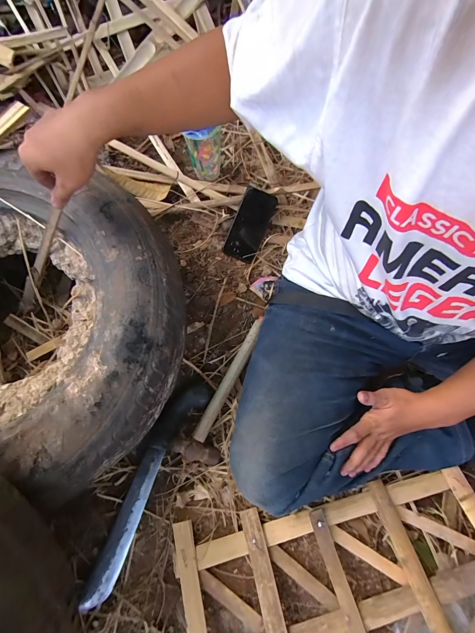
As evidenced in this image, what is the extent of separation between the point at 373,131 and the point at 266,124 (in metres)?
0.118

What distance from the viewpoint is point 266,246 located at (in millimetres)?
660

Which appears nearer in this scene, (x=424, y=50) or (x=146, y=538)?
(x=424, y=50)

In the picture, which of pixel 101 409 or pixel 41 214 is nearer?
pixel 101 409

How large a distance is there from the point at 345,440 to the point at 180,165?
2.318ft

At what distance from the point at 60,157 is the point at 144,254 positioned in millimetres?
145

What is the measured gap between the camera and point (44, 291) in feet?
1.959

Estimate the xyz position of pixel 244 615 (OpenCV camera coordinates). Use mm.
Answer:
(12, 474, 447)

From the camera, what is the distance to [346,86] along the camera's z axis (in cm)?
19.7

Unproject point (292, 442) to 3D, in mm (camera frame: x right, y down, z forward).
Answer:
(74, 171, 382)

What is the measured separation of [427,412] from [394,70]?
1.334 feet

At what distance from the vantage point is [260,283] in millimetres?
629

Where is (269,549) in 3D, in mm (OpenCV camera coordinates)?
(53, 390, 473)

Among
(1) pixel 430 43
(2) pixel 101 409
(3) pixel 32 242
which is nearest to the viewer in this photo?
(1) pixel 430 43

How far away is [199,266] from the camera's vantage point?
63.4 centimetres

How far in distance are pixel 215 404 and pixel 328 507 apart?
265mm

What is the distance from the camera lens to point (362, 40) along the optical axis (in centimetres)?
17.6

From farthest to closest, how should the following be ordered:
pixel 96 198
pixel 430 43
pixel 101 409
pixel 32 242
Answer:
pixel 32 242 → pixel 96 198 → pixel 101 409 → pixel 430 43

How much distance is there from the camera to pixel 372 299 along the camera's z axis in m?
0.363

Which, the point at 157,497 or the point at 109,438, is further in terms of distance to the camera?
the point at 157,497

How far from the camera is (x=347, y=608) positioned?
42.9 cm

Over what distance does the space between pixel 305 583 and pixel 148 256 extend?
1.856 ft

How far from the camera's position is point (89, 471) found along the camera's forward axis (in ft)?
1.175
